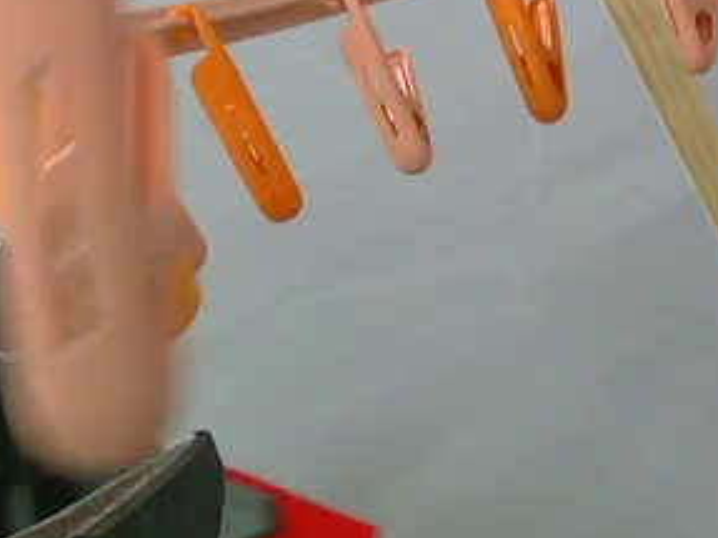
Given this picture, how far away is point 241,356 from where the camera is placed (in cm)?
66.6

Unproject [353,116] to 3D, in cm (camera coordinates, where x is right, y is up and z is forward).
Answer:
(-0.1, 9.6, 63.2)

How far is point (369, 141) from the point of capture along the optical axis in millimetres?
635

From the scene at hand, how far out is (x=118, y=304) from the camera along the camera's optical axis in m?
0.144

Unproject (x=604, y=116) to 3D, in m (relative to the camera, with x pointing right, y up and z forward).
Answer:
(0.159, 0.099, 0.624)

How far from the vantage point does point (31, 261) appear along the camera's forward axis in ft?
0.475

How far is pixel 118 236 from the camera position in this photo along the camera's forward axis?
14.5 cm

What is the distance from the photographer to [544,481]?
2.210 feet

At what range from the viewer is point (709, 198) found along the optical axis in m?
0.510

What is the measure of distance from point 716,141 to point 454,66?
0.186 m

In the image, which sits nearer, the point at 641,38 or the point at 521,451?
the point at 641,38

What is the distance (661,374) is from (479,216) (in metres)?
0.169

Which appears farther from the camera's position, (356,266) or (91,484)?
(356,266)

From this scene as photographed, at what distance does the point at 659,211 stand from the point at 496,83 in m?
0.137

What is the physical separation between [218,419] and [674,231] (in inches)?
13.03

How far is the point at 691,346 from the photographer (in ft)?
2.133

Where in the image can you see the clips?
[386, 101]

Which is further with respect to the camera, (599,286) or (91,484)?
(599,286)
